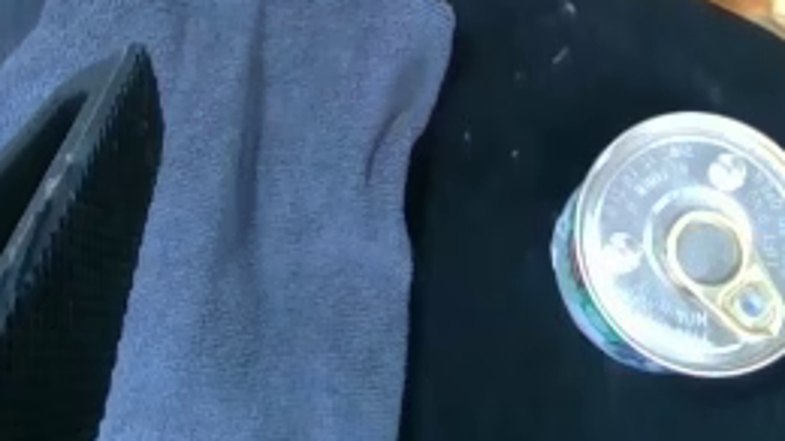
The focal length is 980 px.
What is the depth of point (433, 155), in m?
0.279
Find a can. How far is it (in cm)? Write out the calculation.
Pixel: (689, 234)
Endpoints: (691, 113), (691, 373)
Size in pixels = 373 - 113 = 260 px
Actual size ≈ 6.5 cm
Depth = focal length * actual size / size in pixels = 980 * 6.5 / 260 = 24.5 cm
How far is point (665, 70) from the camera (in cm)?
29.6
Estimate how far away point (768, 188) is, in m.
0.250
